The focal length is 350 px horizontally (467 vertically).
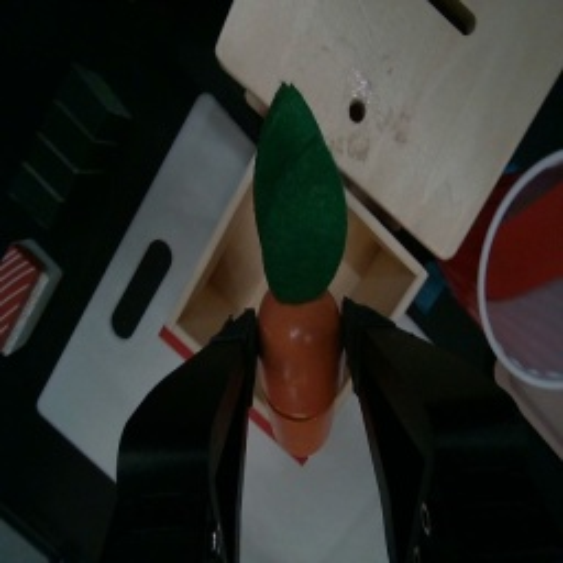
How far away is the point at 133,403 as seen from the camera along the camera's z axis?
31.2cm

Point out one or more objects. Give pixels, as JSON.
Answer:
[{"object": "wooden box", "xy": [418, 100]}, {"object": "white cutting board", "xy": [137, 330]}, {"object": "carrot", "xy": [302, 363]}]

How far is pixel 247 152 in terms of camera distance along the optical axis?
10.90 inches
